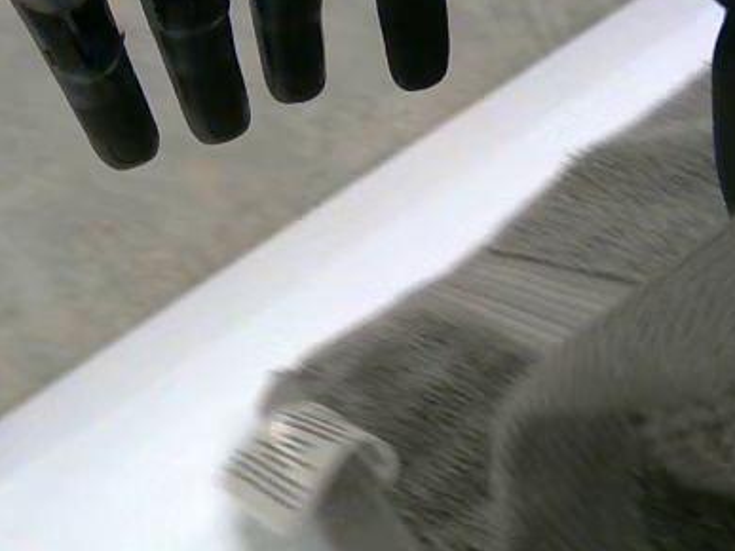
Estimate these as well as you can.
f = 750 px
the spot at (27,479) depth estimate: 38 cm
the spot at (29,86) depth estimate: 51 cm
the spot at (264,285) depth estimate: 46 cm
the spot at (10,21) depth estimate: 50 cm
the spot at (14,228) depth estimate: 52 cm
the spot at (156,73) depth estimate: 52 cm
